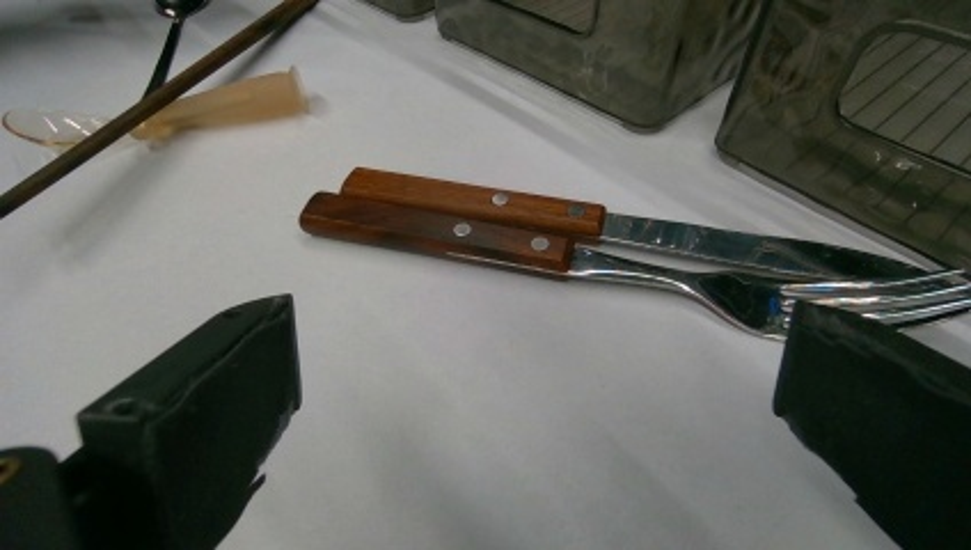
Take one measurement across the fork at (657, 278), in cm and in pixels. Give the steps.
Actual size ≈ 19.0 cm
Edge pixels: (341, 239), (953, 315)
Size in the image = √((953 - 341)² + (315 - 239)²) = 617 px
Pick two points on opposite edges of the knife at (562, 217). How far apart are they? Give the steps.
Actual size ≈ 18.3 cm
Edge pixels: (345, 179), (900, 276)
Size in the image = √((900 - 345)² + (276 - 179)²) = 563 px
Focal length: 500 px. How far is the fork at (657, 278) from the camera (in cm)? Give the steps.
Depth = focal length × actual size / size in the image = 500 × 19.0 / 617 = 15.4 cm
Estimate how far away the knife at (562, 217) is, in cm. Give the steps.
Depth = focal length × actual size / size in the image = 500 × 18.3 / 563 = 16.3 cm
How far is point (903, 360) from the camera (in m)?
0.065
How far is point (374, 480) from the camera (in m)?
0.126
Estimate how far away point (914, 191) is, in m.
0.151
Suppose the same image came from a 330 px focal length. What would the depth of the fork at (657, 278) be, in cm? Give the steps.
Depth = focal length × actual size / size in the image = 330 × 19.0 / 617 = 10.2 cm
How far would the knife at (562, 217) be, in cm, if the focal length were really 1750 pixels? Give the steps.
Depth = focal length × actual size / size in the image = 1750 × 18.3 / 563 = 56.9 cm
